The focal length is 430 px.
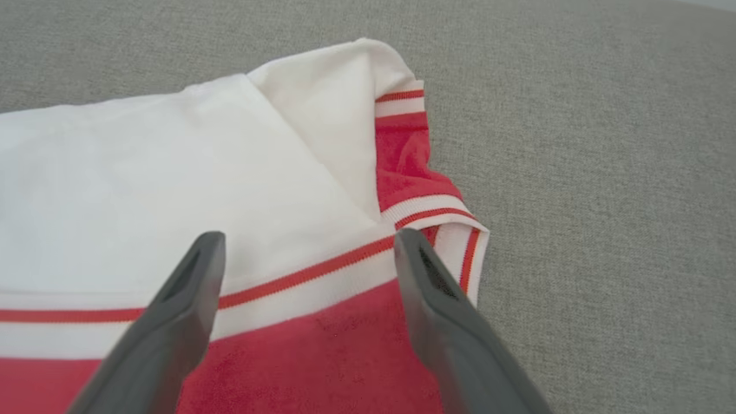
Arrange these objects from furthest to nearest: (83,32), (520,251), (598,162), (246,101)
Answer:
1. (83,32)
2. (598,162)
3. (520,251)
4. (246,101)

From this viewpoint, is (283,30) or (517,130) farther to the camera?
(283,30)

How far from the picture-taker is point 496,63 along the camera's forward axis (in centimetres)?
26.1

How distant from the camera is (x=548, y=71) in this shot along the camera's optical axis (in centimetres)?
26.2

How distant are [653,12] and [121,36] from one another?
35.1 centimetres

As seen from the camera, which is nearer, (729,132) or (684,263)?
(684,263)

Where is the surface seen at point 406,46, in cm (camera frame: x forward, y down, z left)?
(26.4, -9.6, -2.2)

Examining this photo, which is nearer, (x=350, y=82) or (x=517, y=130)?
(x=350, y=82)

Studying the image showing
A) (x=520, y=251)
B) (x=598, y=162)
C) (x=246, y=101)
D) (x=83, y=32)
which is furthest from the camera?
(x=83, y=32)

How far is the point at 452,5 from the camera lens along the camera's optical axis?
295 millimetres

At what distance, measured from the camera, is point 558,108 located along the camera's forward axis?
0.805ft

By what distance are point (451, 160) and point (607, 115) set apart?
9.5 cm

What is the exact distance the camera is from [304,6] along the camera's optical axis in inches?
11.10

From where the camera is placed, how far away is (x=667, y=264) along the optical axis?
20.0cm

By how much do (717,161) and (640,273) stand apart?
9.0 centimetres

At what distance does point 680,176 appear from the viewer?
0.227 metres

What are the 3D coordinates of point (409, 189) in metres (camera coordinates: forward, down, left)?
(0.186, -0.007, -0.017)

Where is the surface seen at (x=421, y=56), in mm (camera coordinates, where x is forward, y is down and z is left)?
(259, -88, -31)

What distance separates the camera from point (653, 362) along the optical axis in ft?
0.583

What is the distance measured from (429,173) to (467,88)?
0.235 feet

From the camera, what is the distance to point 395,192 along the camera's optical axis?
18.3cm

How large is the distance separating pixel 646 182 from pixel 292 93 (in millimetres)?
177

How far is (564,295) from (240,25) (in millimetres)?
235
